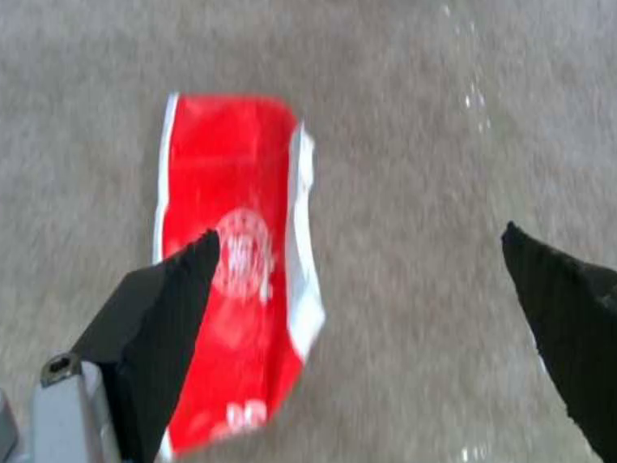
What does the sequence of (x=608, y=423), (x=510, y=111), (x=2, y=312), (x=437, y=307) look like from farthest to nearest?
(x=510, y=111), (x=437, y=307), (x=2, y=312), (x=608, y=423)

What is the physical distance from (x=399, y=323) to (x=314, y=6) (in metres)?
0.199

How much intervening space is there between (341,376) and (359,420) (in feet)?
0.074

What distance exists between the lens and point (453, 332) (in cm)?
26.3

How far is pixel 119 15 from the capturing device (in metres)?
0.282

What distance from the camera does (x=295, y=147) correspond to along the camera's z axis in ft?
0.745

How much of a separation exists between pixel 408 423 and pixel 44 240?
9.01 inches

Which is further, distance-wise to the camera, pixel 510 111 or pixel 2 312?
pixel 510 111

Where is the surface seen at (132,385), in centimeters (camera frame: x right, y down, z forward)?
(-3.5, 2.3, 7.9)

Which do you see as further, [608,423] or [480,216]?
[480,216]

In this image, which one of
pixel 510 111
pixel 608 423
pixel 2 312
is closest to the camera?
pixel 608 423

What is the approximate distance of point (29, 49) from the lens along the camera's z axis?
0.263 meters

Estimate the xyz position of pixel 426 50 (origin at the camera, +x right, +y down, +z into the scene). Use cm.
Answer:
(10.1, -11.5, 33.4)

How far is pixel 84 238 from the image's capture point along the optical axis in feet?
0.774

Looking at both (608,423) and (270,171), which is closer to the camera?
(608,423)

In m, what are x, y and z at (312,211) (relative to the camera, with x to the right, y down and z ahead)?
(0.003, -0.010, 0.268)

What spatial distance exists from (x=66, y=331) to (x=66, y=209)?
5.5 cm

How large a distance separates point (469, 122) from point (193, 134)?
0.217 meters

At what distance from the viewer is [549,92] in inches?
13.84

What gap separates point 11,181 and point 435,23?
324mm

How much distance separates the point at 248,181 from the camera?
0.235m

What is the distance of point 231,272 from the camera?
0.220m

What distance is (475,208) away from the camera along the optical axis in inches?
11.68
